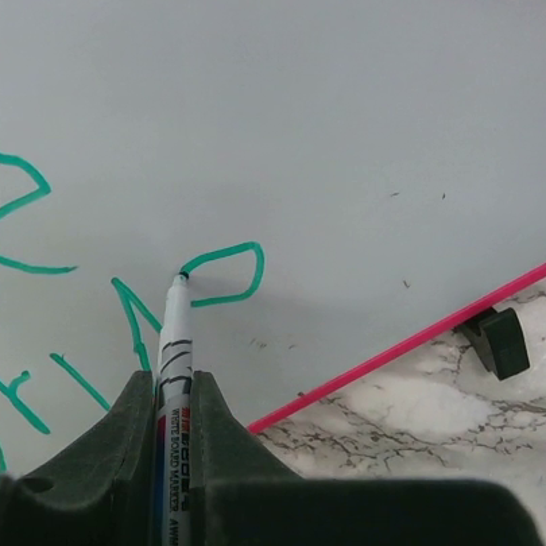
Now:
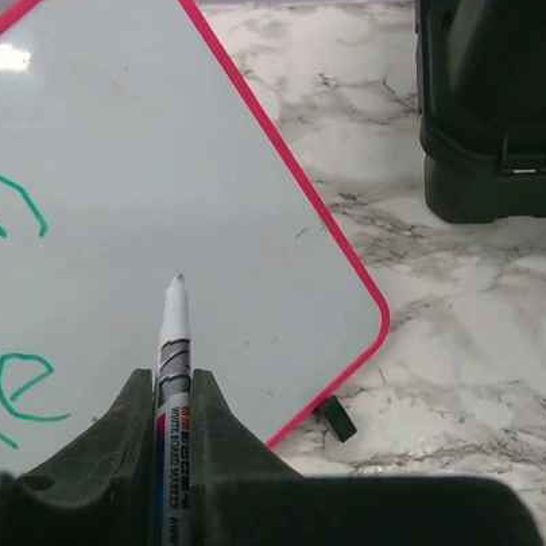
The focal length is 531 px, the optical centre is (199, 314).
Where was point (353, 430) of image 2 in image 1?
[525, 365]
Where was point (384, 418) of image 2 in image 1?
out of view
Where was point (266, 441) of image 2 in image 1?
[375, 353]
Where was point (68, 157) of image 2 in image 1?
out of view
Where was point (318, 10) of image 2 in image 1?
out of view
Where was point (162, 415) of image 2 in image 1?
moved
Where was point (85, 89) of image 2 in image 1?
out of view
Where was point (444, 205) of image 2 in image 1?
out of view
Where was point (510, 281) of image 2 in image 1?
out of view
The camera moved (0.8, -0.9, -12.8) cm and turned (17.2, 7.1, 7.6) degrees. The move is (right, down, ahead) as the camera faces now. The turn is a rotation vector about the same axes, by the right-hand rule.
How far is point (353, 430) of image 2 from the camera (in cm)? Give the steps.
In image 1: (525, 365)
Lens distortion: small
With the camera's turn undone = (525, 365) rotated by (-17.2, -7.1, -7.6) degrees = (471, 485)
Parallax in x = 471 - 353 = 118 px
Pixels from centre = 471 - 199 = 272 px
Depth = (focal length * move right - pixels from centre * move ahead) / parallax = (531 * 0.8 - 272 * (-12.8)) / 118 = (424.8 - (-3481.6)) / 118 = 3906.4 / 118 = 33.1 cm
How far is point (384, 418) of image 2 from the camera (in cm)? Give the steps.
In image 1: out of view, so can't triangulate
Depth by eye ≈ 35.7 cm
